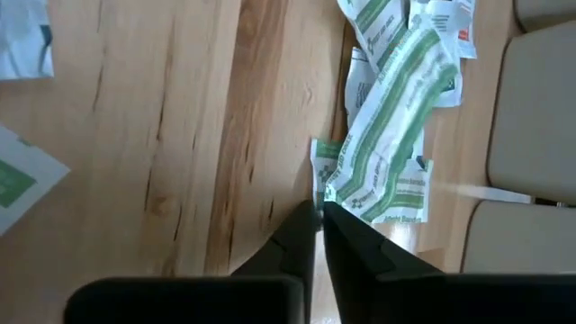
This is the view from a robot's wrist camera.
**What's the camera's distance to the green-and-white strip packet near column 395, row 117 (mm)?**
~120 mm

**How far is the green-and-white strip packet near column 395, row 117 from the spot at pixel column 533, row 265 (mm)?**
~146 mm

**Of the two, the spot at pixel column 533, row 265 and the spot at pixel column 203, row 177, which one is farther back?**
the spot at pixel column 533, row 265

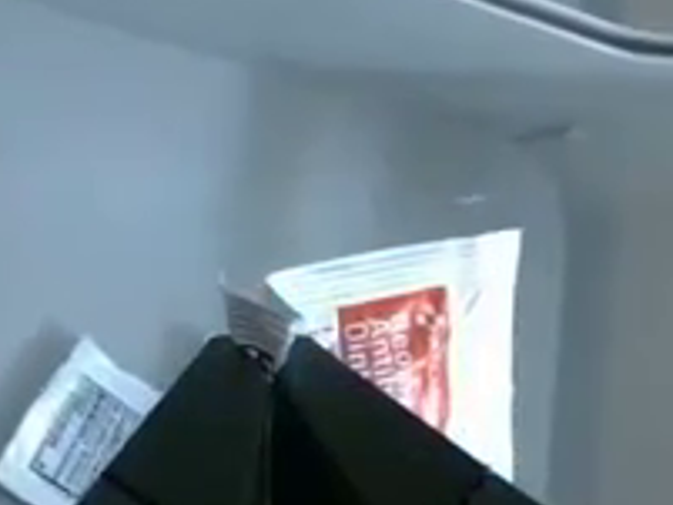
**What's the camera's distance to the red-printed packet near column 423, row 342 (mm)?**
~265 mm

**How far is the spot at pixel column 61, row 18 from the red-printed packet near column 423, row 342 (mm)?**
~113 mm

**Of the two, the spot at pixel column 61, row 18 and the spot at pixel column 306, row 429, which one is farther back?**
the spot at pixel column 61, row 18

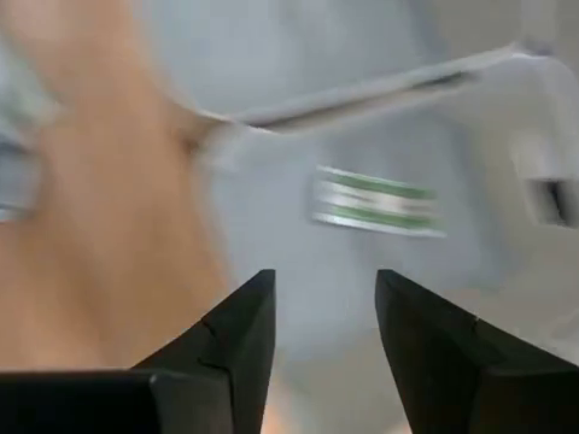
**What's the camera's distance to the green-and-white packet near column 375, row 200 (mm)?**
~248 mm

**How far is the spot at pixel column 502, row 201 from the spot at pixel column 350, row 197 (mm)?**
~101 mm

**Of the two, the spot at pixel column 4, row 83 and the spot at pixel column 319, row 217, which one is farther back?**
the spot at pixel column 319, row 217

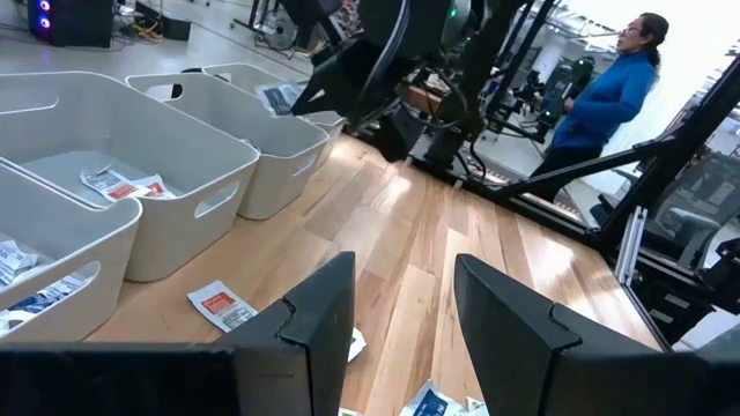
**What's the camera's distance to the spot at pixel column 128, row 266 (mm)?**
~269 mm

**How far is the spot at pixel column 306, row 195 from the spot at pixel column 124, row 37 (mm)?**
~3704 mm

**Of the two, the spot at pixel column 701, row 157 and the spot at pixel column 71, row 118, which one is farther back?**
the spot at pixel column 701, row 157

